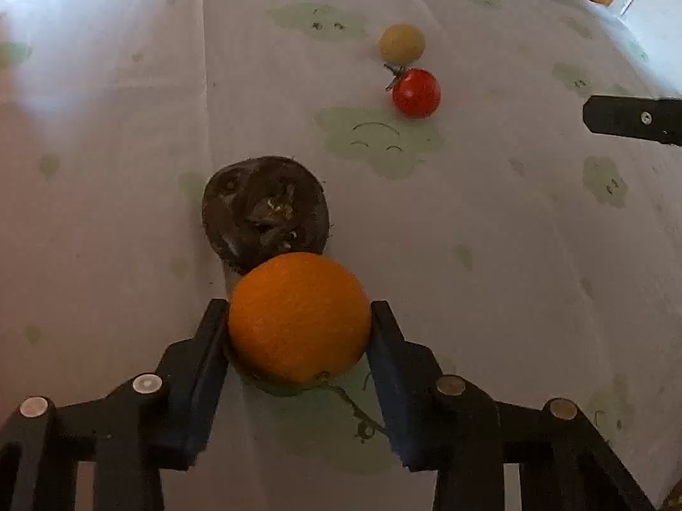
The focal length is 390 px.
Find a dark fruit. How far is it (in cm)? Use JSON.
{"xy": [266, 214], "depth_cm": 12.2}
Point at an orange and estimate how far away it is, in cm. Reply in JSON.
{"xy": [299, 317], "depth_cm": 9.4}
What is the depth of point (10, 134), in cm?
14.2
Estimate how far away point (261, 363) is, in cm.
9.4
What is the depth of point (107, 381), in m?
0.106
